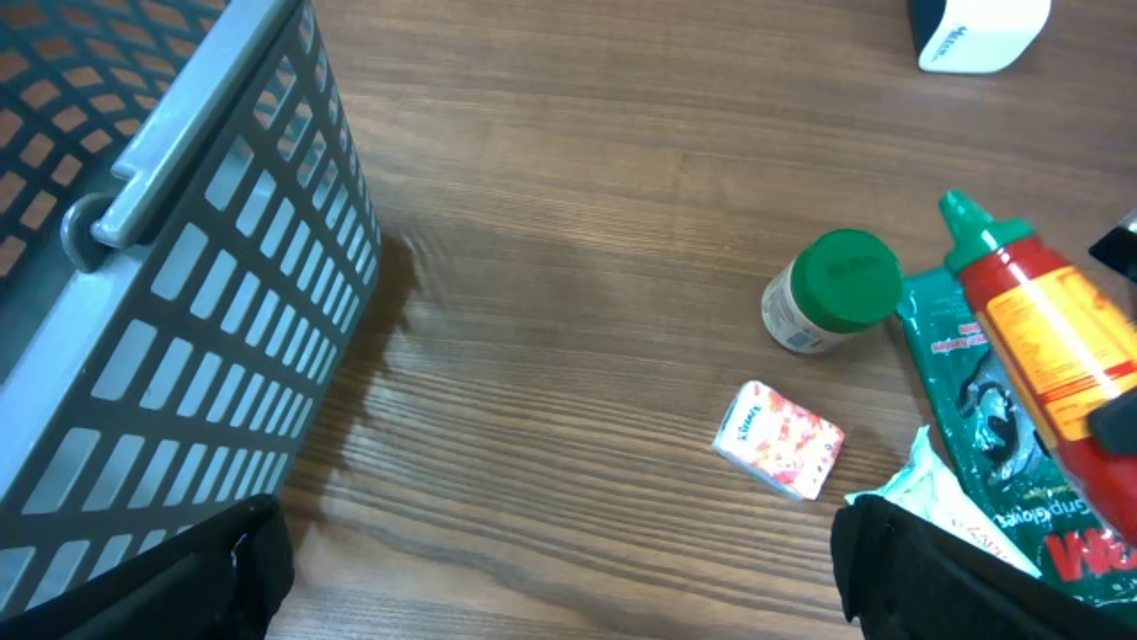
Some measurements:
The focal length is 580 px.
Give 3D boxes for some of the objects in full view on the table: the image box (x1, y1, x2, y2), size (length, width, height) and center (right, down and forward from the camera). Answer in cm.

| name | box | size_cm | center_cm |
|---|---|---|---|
| green lid jar | [762, 229, 902, 354] | [7.0, 6.4, 8.3] | [18.1, -1.4, 41.0] |

